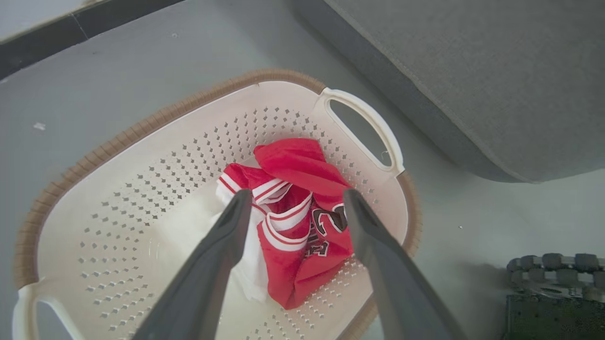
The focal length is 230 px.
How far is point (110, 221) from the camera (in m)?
0.236
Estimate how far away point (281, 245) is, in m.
0.235
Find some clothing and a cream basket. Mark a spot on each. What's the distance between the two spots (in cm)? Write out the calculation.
Clothing: at (299, 237), depth ≈ 23.6 cm
Cream basket: at (112, 232), depth ≈ 24.0 cm
Gap in the image plane ≈ 20.0 cm
Depth gap = 24.0 - 23.6 = 0.4 cm
Distance = √(gap in the image plane² + depth gap²) = √(20.0² + 0.4²) = 20.0 cm
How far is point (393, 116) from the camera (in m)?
0.442
